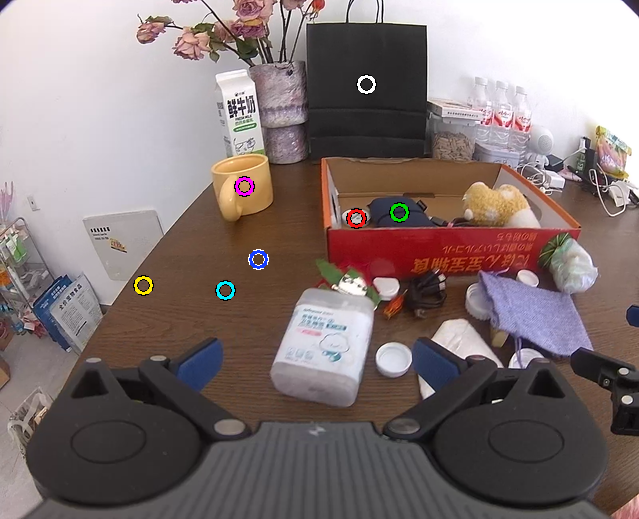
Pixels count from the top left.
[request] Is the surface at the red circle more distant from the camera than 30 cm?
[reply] yes
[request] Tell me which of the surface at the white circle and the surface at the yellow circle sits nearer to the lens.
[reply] surface at the yellow circle
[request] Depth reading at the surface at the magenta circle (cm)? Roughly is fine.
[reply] 43
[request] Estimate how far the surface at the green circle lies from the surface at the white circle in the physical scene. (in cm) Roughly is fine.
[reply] 35
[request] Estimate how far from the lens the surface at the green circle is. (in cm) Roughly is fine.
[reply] 36
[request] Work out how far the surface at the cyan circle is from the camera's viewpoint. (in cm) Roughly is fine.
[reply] 32
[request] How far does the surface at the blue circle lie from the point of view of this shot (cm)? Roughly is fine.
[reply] 37
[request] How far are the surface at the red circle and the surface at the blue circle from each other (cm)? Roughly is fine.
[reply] 15
